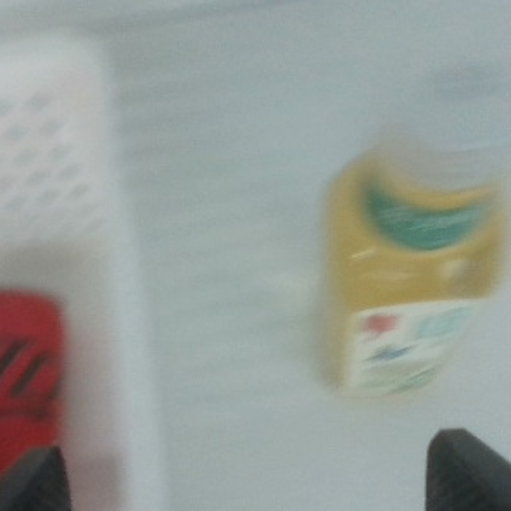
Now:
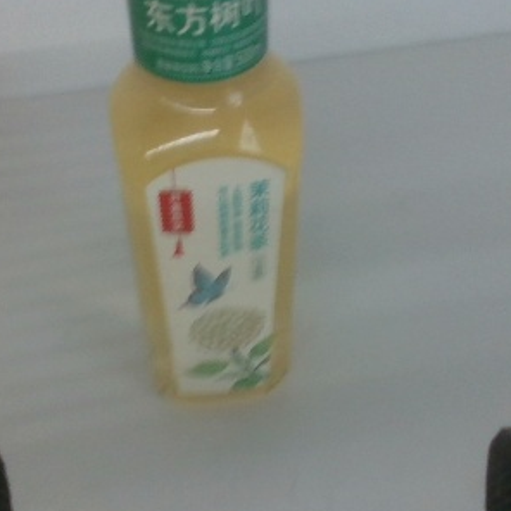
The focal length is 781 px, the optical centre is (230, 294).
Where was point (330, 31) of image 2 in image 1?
out of view
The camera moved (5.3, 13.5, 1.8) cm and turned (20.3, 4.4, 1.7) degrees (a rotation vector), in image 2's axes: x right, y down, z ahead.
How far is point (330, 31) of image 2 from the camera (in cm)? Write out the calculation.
In image 1: out of view, so can't triangulate
Depth ≈ 50.0 cm
